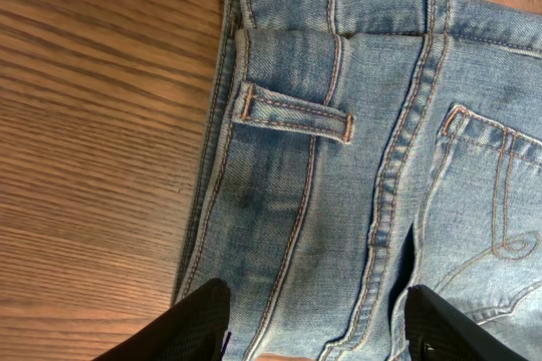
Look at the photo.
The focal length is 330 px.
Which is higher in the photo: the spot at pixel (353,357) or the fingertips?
the fingertips
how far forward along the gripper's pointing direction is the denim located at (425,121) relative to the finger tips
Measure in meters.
0.064
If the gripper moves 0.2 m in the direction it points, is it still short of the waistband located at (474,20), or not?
no
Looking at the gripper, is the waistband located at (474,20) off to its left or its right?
right
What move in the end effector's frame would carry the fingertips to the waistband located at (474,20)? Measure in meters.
0.070 right, 0.073 up, 0.091 forward
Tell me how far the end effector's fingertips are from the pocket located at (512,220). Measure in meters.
0.141
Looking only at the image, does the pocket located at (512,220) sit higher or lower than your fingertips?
higher
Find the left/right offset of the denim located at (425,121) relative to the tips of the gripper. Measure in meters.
0.045 right
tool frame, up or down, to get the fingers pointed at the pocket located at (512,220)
down
